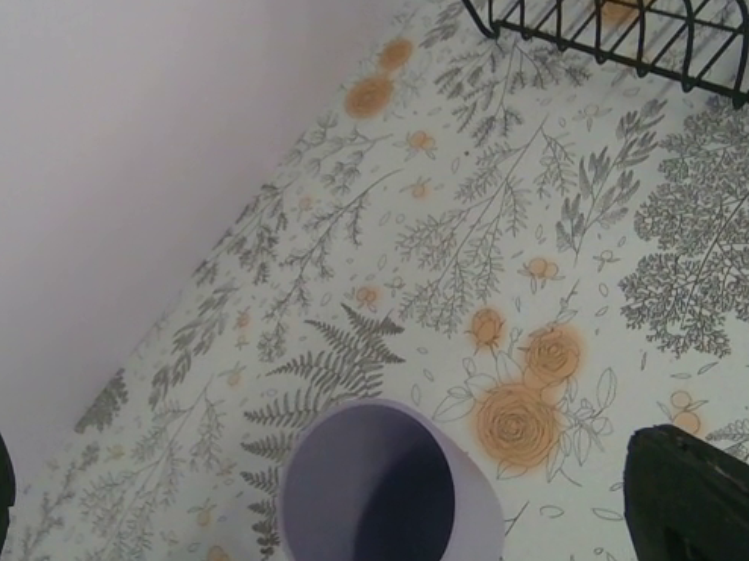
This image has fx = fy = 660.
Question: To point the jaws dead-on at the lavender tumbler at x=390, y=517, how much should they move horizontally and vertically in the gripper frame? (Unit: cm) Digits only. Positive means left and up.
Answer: (-4.0, -19.2)

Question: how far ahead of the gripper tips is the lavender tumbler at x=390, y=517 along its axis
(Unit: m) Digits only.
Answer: 0.159

